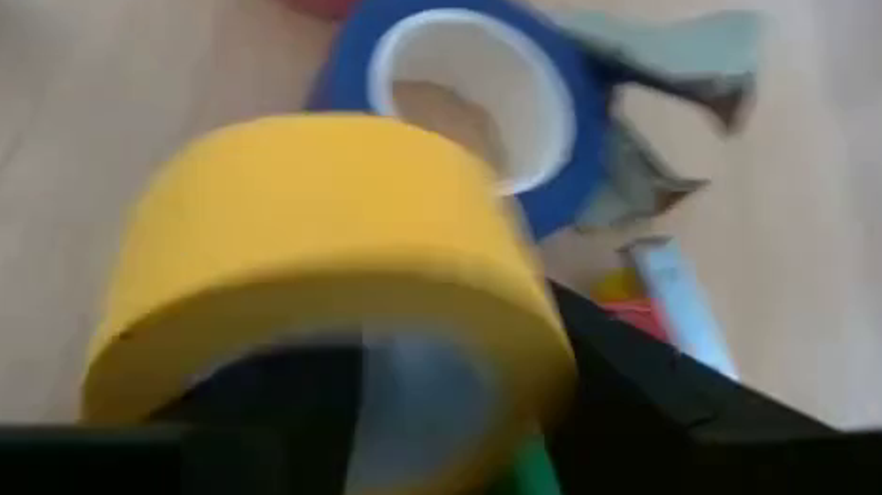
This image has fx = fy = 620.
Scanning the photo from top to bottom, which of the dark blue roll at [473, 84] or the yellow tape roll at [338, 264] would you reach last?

the yellow tape roll

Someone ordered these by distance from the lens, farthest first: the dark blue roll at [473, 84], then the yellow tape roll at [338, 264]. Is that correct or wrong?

correct

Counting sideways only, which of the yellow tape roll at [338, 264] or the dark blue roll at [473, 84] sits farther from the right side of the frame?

the yellow tape roll

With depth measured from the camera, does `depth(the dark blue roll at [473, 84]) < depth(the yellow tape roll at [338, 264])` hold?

no

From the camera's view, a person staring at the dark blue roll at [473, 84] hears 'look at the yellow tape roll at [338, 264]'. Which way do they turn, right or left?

left

